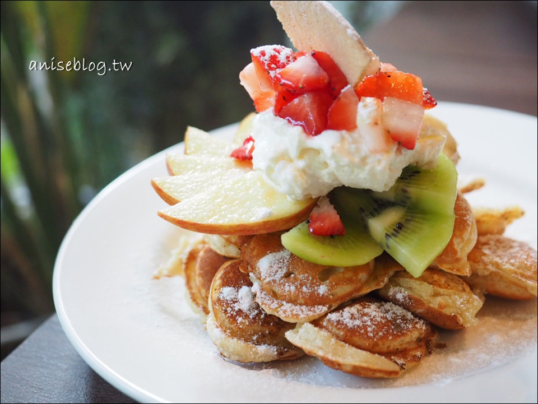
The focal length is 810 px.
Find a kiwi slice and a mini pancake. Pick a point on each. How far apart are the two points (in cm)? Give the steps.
Kiwi slice: pixel (412, 214), depth ≈ 31.3 cm
Mini pancake: pixel (366, 338), depth ≈ 29.8 cm
Difference across the image ≈ 5.0 cm
Depth difference = 31.3 − 29.8 = 1.5 cm
Total distance = √(difference across the image² + depth difference²) = √(5.0² + 1.5²) = 5.2 cm
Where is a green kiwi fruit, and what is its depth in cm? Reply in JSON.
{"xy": [334, 245], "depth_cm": 30.6}
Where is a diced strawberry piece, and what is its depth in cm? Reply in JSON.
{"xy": [392, 87], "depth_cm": 30.7}
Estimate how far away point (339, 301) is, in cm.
30.7
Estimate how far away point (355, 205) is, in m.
0.319
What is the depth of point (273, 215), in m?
0.308
